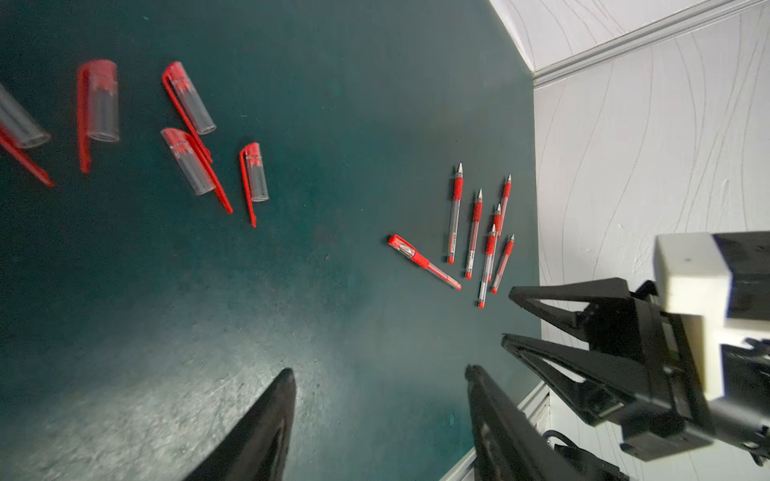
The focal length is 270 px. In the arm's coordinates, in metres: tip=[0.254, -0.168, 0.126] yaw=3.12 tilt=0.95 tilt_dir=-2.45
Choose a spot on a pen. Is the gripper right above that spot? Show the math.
Pen: pixel (458, 176)
Going straight down, the gripper lands at: (250, 327)
Gap right in the picture ≈ 0.269 m
Gap up in the picture ≈ 0.149 m
Picture right, in the arm's axes = (cos(yaw), sin(yaw)) = (cos(3.12), sin(3.12)) = (-1.000, 0.022)
Picture up, in the arm's axes = (-sin(yaw), cos(yaw)) = (-0.022, -1.000)
Move = gap right × picture right + gap up × picture up = 0.269 × (-1.000, 0.022) + 0.149 × (-0.022, -1.000) = (-0.272, -0.143) m
New position = tip + move = (0.254, -0.168) + (-0.272, -0.143) = (-0.018, -0.311) m
Length of the move = √((-0.272)² + (-0.143)²) = 0.307 m
Lined up (within 0.02 m)? 0.307 ≥ 0.02, so no
